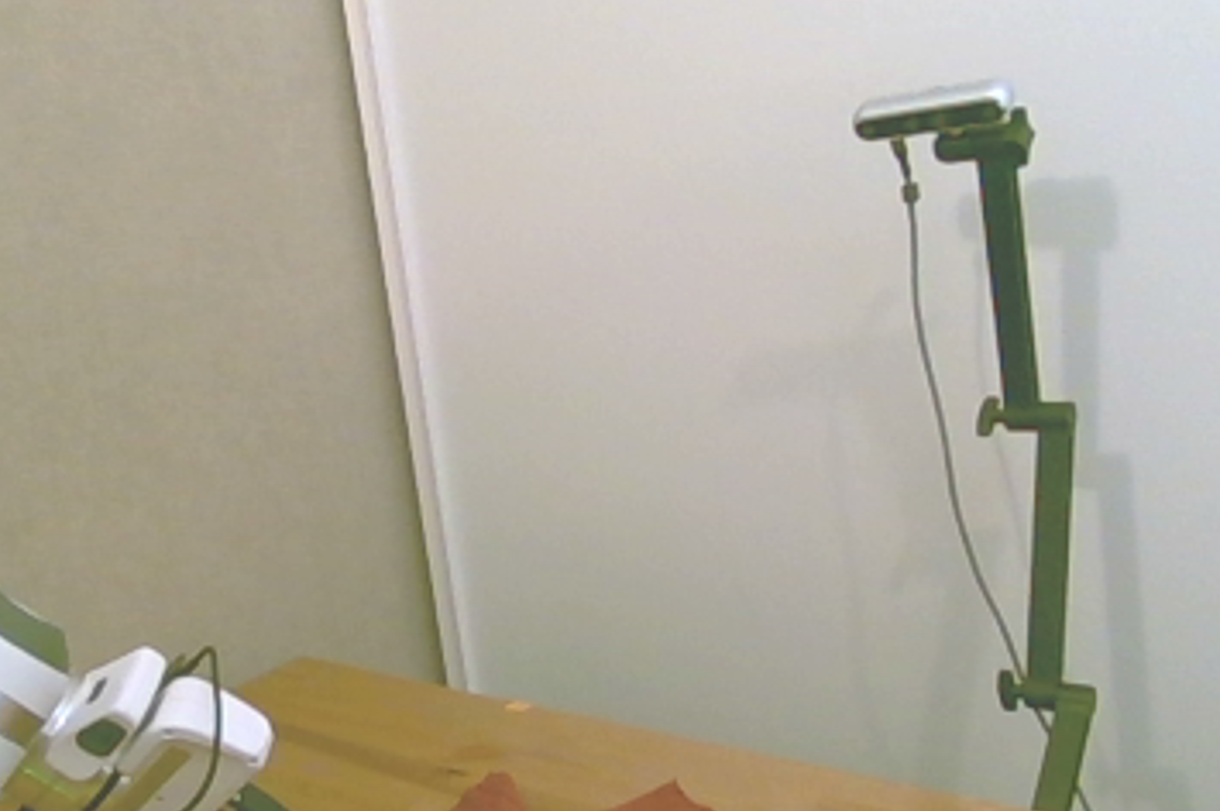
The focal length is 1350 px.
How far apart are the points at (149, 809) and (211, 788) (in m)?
0.050
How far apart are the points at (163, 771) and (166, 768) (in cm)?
0.4
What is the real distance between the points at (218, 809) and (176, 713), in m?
0.089
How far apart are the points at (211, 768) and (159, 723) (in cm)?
4.9
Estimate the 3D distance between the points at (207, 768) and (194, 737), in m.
0.031
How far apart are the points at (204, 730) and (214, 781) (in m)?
0.047
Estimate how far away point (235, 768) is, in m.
0.859
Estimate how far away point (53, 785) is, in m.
0.847
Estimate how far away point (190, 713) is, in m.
0.843
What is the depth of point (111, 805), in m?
0.892
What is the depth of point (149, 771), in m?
0.872
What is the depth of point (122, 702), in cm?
82.8
